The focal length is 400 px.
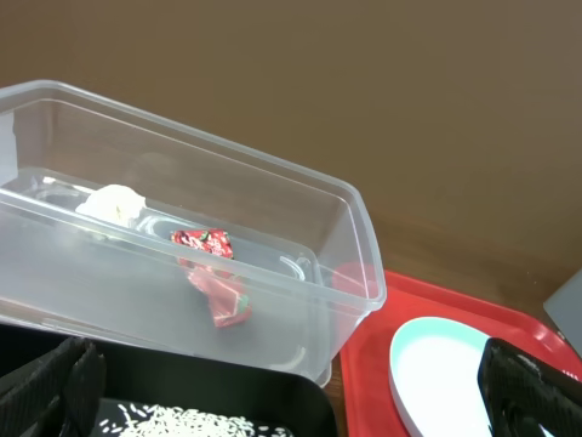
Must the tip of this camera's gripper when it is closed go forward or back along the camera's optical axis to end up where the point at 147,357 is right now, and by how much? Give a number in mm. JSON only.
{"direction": "forward", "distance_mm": 136}

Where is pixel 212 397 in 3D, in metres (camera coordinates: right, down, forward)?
(-0.050, 0.114, 0.250)

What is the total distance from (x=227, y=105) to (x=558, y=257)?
2.107 ft

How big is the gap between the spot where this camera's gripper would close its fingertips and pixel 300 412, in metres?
0.187

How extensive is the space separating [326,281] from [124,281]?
192 millimetres

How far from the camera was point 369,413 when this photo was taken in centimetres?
29.9

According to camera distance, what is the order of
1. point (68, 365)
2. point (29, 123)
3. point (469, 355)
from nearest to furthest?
point (68, 365) → point (29, 123) → point (469, 355)

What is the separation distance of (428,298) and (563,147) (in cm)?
36.0

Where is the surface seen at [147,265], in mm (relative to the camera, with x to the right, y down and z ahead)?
(-86, 28, 234)

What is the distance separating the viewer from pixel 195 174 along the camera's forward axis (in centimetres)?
39.3

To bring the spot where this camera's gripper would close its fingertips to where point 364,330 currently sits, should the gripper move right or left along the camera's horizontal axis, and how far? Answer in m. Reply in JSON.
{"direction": "right", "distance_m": 0.071}

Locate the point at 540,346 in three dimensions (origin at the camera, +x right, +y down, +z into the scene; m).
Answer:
(0.294, 0.151, 0.459)

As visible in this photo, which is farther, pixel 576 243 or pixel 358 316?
pixel 576 243

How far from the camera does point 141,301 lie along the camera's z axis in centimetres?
26.0

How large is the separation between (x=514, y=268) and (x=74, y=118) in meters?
0.654

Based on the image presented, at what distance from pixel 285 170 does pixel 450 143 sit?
0.334 meters

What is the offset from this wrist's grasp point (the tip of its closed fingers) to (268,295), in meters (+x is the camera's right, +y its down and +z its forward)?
(-0.013, 0.013, 0.146)

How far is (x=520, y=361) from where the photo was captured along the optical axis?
0.079 m

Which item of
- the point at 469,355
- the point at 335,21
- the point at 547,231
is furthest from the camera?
the point at 547,231

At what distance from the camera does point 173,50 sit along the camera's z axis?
529mm

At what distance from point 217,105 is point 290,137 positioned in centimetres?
11.6

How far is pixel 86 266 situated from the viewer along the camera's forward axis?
9.59 inches

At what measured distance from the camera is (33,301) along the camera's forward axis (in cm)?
27.6

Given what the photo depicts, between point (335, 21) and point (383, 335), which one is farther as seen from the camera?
point (335, 21)

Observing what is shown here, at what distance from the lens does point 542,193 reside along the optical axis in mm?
643

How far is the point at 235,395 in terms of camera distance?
0.825 feet

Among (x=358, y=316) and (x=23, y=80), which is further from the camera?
(x=23, y=80)
